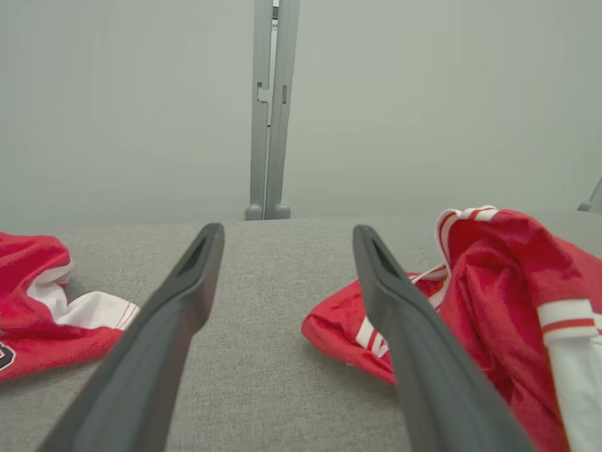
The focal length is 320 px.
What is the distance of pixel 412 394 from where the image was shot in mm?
67

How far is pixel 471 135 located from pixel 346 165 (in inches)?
12.20

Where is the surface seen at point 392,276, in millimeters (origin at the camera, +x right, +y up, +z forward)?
(24, -13, 86)

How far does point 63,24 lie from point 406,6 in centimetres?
60.1

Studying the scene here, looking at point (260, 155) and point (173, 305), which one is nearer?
point (173, 305)

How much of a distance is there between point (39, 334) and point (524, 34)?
93.4cm

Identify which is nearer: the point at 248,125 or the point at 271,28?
the point at 271,28

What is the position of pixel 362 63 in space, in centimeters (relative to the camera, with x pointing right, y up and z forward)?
(12.0, 32.0, 63.2)

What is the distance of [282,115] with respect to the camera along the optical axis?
0.647 meters

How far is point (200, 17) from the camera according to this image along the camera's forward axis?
525 millimetres

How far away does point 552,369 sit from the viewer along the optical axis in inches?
6.34

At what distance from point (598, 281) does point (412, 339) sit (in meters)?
0.173

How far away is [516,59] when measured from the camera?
0.706 m

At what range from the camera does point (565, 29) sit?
69.6 centimetres

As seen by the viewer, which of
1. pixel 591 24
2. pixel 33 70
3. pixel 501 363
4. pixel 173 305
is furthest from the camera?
pixel 591 24

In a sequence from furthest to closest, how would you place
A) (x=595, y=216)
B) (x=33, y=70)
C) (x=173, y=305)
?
(x=595, y=216)
(x=33, y=70)
(x=173, y=305)

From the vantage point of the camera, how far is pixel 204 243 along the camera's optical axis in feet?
0.302

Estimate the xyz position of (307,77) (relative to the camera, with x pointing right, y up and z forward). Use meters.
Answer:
(0.012, 0.288, 0.621)

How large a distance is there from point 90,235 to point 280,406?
298 mm

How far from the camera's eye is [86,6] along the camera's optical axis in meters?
0.473

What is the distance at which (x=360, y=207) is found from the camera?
0.800 meters

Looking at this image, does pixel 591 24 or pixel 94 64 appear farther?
pixel 591 24

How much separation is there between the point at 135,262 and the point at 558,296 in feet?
1.101
